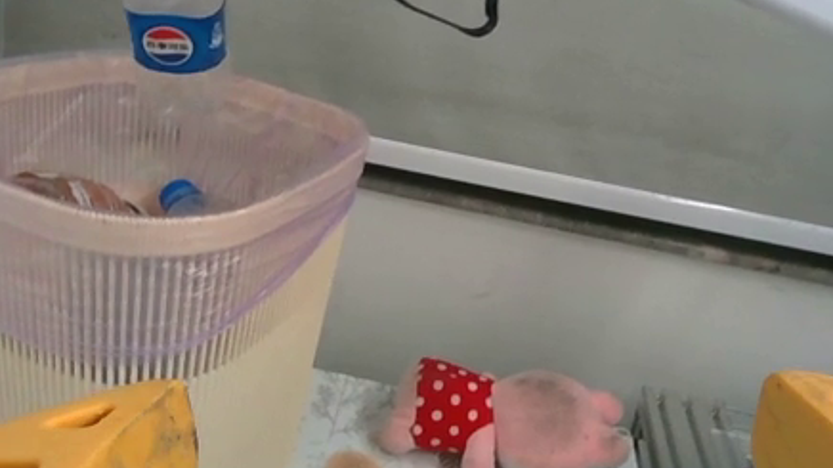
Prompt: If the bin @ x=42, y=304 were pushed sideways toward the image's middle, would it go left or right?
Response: right

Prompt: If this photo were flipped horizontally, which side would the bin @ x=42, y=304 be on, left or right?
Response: right

